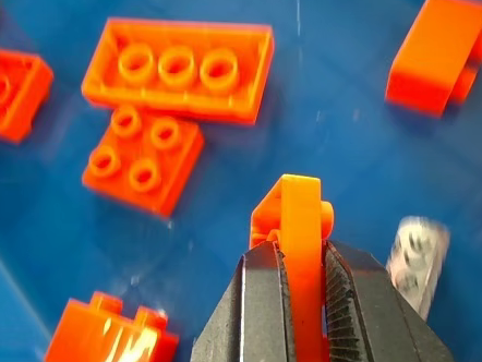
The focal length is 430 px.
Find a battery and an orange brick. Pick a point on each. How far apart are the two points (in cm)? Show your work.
Battery: at (416, 264), depth ≈ 11.0 cm
Orange brick: at (298, 225), depth ≈ 10.0 cm
Gap in the image plane ≈ 3.3 cm
Depth gap = 11.0 - 10.0 = 1.0 cm
Total distance = √(gap in the image plane² + depth gap²) = √(3.3² + 1.0²) = 3.4 cm
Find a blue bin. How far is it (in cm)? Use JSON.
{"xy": [27, 242], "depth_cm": 15.0}
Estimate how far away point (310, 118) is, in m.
0.148
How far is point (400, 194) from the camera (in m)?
0.134
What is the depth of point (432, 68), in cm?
13.2
